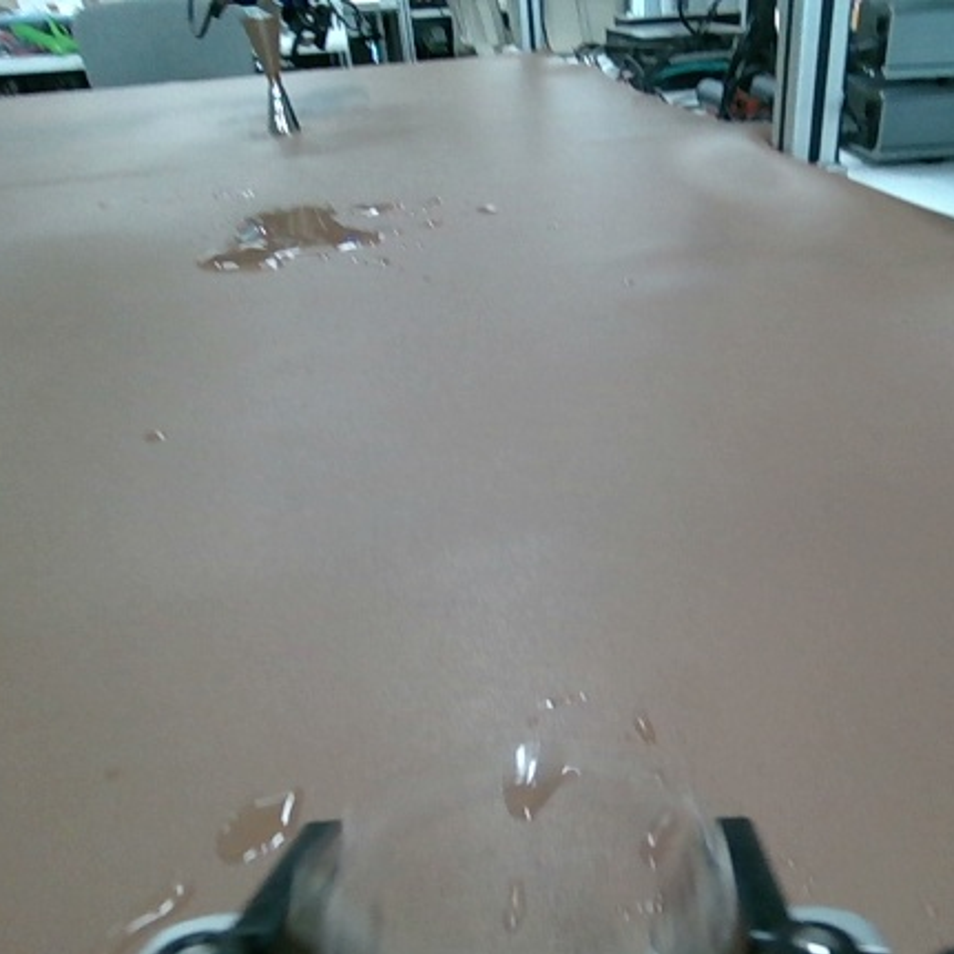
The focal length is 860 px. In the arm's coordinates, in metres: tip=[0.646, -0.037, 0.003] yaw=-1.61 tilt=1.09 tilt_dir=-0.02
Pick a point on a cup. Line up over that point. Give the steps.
Cup: at (519, 897)
Going straight down, the gripper lands at: (537, 895)
Error right in the image ≈ -0.004 m
Error up in the image ≈ 0.000 m
Image right, in the arm's axes = (cos(yaw), sin(yaw)) = (cos(-1.61), sin(-1.61)) = (-0.039, -0.999)
Image up, in the arm's axes = (-sin(yaw), cos(yaw)) = (0.999, -0.039)
Move = error right * image right + error up * image up = -0.004 * (-0.039, -0.999) + 0.000 * (0.999, -0.039) = (0.000, 0.004) m
New position = tip + move = (0.646, -0.037) + (0.000, 0.004) = (0.646, -0.033) m
Distance to move = sqrt(0.000^2 + 0.004^2) = 0.004 m
Lined up before moving (within 0.02 m)? 0.004 < 0.02, so yes
